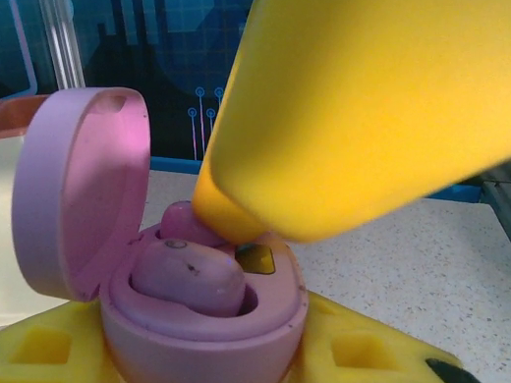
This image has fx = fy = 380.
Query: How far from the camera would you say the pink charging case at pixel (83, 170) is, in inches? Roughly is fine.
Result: about 3 inches
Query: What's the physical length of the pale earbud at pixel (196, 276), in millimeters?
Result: about 20 millimeters
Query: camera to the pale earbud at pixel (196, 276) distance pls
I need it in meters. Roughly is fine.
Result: about 0.06 meters
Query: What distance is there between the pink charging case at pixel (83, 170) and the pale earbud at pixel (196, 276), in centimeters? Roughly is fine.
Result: about 3 centimeters
